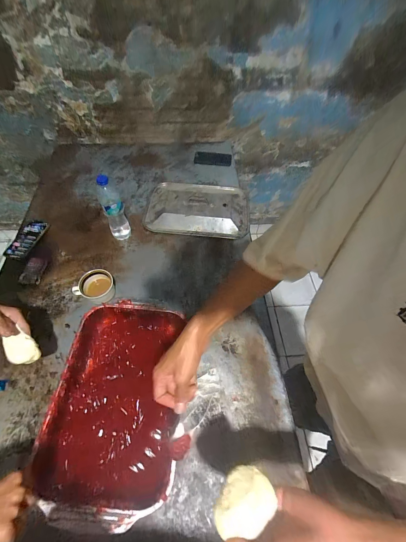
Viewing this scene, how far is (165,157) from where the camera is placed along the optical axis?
1.072 metres

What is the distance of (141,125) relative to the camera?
112.2 cm

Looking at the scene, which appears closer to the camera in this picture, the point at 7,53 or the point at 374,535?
the point at 374,535

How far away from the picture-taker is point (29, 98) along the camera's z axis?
998mm

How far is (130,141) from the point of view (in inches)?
47.57

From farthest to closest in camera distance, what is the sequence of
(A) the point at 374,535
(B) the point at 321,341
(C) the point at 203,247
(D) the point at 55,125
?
(D) the point at 55,125 → (C) the point at 203,247 → (B) the point at 321,341 → (A) the point at 374,535

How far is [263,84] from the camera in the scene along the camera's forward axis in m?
1.020

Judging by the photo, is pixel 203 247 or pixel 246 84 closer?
pixel 203 247

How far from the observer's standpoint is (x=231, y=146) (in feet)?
4.061

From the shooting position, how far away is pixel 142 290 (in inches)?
28.28

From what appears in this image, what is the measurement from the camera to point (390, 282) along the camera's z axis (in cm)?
23.4

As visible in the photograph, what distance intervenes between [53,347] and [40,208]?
56.8cm

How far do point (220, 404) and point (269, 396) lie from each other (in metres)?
0.122

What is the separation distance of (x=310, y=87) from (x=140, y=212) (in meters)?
0.883

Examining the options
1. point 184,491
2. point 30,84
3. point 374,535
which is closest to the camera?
point 374,535

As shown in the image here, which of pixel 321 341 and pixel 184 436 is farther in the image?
pixel 184 436

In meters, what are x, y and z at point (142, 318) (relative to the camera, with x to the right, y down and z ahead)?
(-0.158, 0.123, 0.640)

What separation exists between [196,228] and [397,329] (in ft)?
2.328

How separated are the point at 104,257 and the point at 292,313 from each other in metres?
1.162

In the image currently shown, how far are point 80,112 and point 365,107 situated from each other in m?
1.265

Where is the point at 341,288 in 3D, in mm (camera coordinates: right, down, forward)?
(169, 22, 298)

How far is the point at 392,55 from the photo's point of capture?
924 millimetres

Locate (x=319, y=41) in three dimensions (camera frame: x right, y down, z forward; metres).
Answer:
(0.421, -0.827, 0.884)
